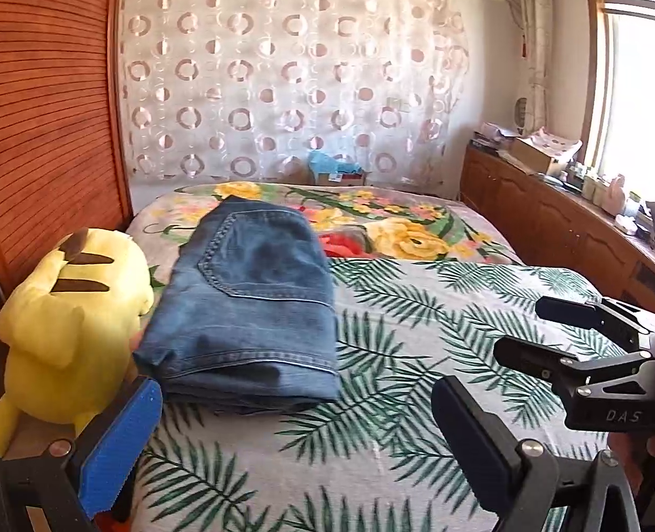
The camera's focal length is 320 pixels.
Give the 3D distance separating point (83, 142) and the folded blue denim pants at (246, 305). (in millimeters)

854mm

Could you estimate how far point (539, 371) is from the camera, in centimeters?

Close to 14cm.

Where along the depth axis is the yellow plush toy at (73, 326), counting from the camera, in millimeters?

Close to 324mm.

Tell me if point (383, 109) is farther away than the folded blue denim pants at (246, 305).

yes

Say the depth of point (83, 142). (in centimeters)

Roughly 69cm.

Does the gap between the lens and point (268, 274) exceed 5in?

yes

